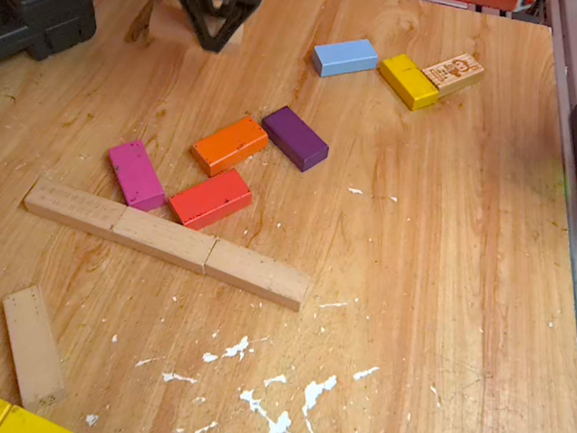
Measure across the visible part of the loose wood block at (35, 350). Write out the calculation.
Actual size ≈ 7.8 cm
Edge pixels: (22, 289), (47, 406)
Size in the image = √((47 - 22)² + (406 - 289)²) = 120 px
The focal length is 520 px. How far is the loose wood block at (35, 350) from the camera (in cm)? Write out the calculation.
Distance from the camera = focal length × actual size / size in the image = 520 × 7.8 / 120 = 33.8 cm
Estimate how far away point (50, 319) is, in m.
0.360
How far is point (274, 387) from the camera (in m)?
0.344
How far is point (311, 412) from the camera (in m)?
0.336
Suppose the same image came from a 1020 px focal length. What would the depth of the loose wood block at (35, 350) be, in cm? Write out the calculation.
Distance from the camera = focal length × actual size / size in the image = 1020 × 7.8 / 120 = 66.3 cm
